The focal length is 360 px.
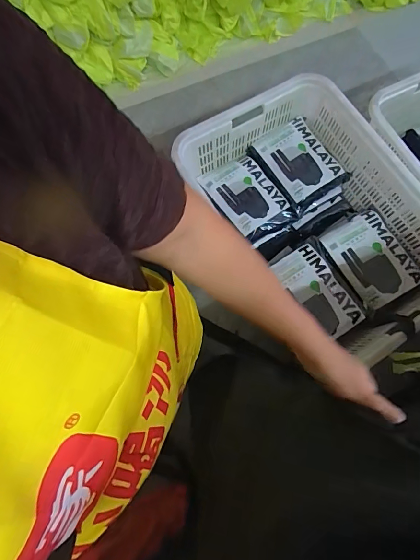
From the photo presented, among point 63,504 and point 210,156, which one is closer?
point 63,504

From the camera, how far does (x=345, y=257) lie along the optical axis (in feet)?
3.638

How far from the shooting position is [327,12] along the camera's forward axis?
1526 mm

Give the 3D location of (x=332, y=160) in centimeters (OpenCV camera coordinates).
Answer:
(42.6, -41.4, 115.9)

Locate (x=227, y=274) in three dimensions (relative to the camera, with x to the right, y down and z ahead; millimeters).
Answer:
(18, -7, 365)

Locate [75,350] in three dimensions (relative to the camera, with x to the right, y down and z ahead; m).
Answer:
(-0.070, 0.035, 0.200)

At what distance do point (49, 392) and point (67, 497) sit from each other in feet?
0.271

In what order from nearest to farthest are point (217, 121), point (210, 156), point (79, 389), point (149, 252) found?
point (79, 389) < point (149, 252) < point (217, 121) < point (210, 156)

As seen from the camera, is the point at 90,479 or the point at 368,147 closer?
the point at 90,479

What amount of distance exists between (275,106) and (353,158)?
0.317 m

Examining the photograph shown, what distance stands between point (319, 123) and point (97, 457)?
1192 mm

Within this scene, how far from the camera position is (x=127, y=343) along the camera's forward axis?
0.799 feet

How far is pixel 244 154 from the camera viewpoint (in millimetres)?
1224

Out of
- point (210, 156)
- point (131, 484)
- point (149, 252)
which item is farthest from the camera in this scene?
point (210, 156)

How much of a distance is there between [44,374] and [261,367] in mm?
934

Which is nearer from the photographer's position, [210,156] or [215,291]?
[215,291]

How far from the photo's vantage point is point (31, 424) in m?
0.187

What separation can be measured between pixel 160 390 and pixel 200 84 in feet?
4.451

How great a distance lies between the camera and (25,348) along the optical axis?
17.3 cm

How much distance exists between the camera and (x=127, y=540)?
3.778ft

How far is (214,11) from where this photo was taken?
135.8 cm

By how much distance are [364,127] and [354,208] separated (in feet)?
0.975

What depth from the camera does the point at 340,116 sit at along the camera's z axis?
1070 millimetres
